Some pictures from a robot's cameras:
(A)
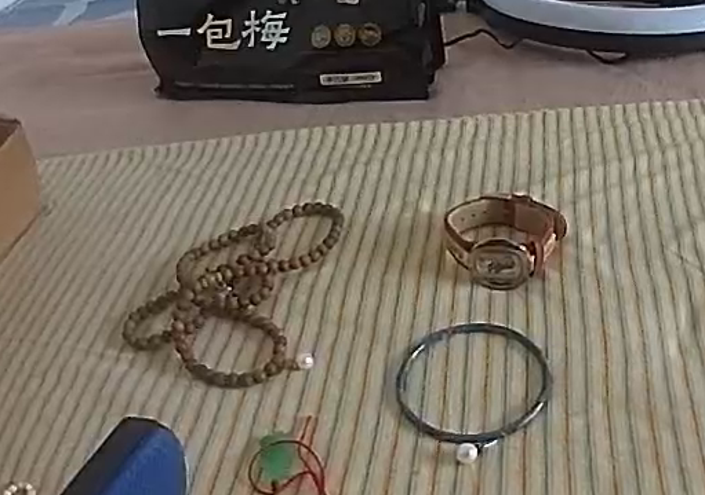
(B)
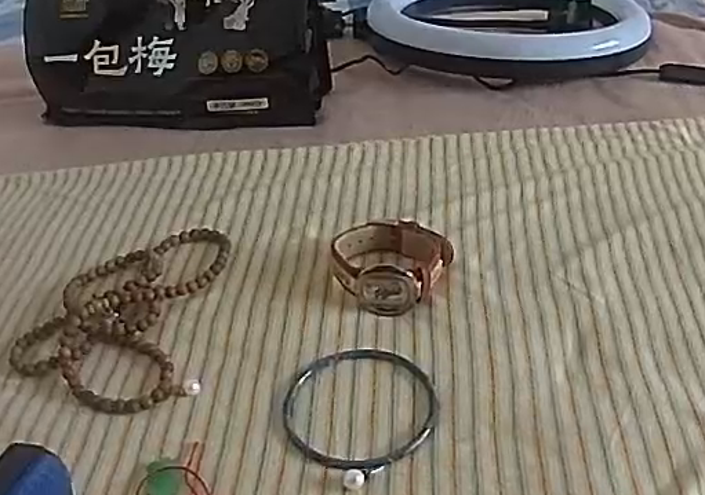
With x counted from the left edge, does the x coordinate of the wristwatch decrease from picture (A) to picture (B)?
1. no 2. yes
2
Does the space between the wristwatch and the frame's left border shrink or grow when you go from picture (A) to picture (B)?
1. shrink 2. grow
1
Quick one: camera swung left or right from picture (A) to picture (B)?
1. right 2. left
1
